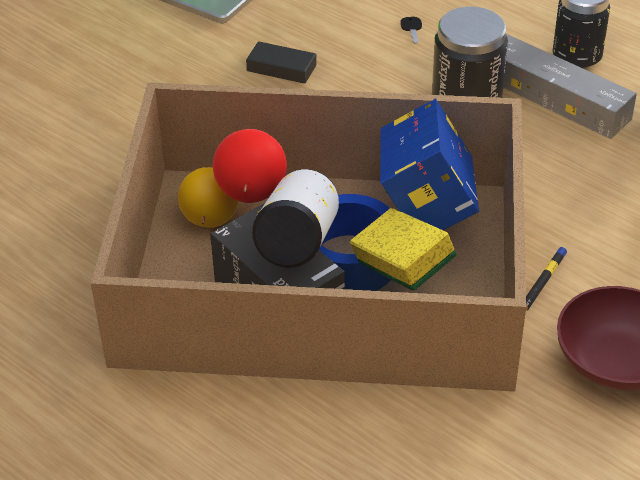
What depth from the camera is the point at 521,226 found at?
1335 millimetres

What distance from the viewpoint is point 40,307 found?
1.43m

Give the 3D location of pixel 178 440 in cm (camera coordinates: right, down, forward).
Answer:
(-13.3, 18.8, 130.9)

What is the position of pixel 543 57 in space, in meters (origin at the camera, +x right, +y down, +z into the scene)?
(0.265, -0.216, 1.654)

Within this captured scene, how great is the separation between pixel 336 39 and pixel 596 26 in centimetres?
32.2

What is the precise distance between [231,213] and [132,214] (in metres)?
0.12

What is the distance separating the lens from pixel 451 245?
1340mm

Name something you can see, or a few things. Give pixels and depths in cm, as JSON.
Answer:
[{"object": "key", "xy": [411, 26], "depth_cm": 176.6}, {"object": "box", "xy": [428, 167], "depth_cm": 136.7}]

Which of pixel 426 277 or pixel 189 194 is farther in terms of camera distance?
pixel 189 194

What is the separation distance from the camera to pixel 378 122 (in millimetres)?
1501

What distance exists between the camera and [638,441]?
1300 mm

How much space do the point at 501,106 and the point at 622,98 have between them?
201 mm

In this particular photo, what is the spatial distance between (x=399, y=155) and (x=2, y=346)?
1.448 feet

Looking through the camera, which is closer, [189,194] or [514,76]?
[189,194]

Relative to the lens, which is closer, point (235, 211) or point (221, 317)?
point (221, 317)

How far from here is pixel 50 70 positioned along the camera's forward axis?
1717 millimetres

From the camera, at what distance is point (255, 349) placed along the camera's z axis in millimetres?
1335

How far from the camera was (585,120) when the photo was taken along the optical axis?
1.62 m
